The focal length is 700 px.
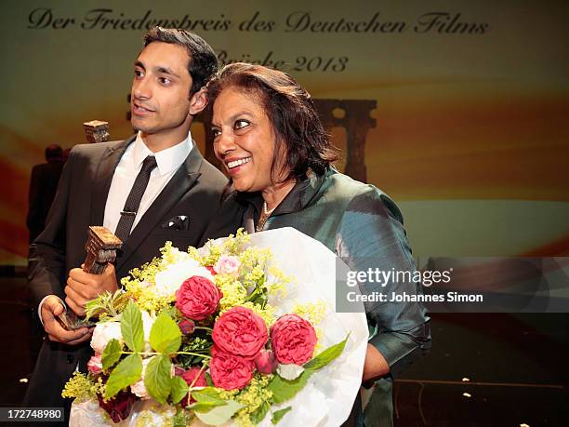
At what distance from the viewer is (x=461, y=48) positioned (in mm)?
7418

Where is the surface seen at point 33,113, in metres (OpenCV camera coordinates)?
(-2.71, -1.07, 7.57)

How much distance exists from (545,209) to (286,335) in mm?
6950

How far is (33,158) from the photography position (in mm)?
7594

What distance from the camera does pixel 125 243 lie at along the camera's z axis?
2.02m

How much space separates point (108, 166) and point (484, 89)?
19.9 feet

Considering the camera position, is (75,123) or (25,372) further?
(75,123)

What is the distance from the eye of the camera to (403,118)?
7.46 meters

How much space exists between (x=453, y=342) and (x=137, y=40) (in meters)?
4.37

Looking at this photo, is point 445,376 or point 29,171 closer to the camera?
point 445,376

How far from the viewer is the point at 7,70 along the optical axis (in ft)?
24.5

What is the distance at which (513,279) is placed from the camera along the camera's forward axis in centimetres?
598

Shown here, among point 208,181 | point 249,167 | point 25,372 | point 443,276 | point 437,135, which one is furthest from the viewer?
point 437,135

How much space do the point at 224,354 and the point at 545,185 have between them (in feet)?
23.1

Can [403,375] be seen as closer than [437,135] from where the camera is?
Yes

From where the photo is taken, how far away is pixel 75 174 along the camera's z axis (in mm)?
2184

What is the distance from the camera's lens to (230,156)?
1.80 m

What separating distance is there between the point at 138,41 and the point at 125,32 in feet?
0.60

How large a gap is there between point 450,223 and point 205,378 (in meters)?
6.45

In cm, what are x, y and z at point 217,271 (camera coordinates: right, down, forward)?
(-14, 12, 142)

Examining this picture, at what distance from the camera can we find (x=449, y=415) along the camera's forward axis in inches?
158

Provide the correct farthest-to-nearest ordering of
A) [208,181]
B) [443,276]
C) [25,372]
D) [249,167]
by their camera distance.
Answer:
[443,276] > [25,372] > [208,181] > [249,167]

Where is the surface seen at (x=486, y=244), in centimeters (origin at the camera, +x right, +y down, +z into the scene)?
(216, 33, 750)
